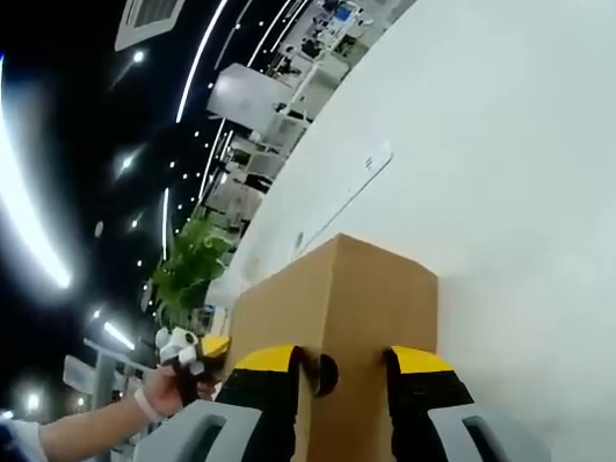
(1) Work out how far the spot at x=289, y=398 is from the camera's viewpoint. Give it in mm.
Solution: Approximately 67mm.
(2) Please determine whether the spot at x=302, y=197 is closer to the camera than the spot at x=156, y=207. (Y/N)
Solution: Y.
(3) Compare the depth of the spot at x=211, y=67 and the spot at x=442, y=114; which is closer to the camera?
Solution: The spot at x=442, y=114.
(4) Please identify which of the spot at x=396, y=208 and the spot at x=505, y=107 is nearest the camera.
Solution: The spot at x=505, y=107.
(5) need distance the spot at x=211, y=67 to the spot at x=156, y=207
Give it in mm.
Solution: Approximately 3274mm.
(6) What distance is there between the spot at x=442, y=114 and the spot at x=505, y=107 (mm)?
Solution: Approximately 84mm.
